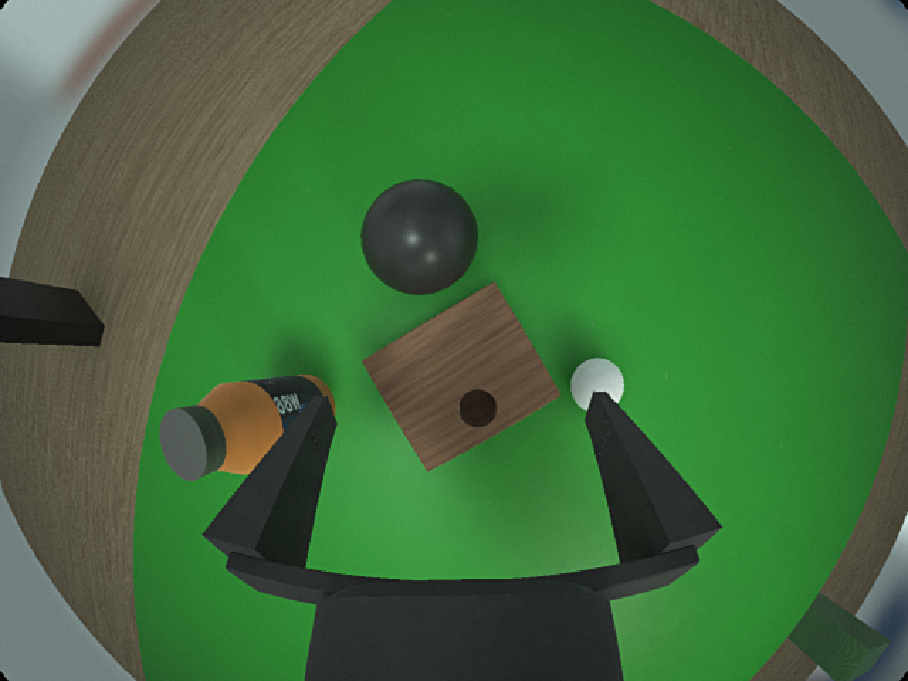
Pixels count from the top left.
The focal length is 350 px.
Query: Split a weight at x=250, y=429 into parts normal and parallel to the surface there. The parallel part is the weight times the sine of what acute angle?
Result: about 67°
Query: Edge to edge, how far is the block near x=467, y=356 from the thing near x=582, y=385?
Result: about 0.3 inches
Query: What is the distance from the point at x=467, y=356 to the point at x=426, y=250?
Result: about 2.7 inches
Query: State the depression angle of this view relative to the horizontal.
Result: about 86°
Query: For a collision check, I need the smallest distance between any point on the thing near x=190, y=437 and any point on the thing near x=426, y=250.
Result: about 3.1 inches
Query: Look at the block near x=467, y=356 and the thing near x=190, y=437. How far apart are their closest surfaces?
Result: about 1.4 inches
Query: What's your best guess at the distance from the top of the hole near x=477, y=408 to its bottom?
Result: about 0.7 inches
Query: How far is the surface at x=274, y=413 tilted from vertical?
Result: about 0°
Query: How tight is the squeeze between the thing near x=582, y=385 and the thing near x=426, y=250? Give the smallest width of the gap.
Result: about 3.4 inches
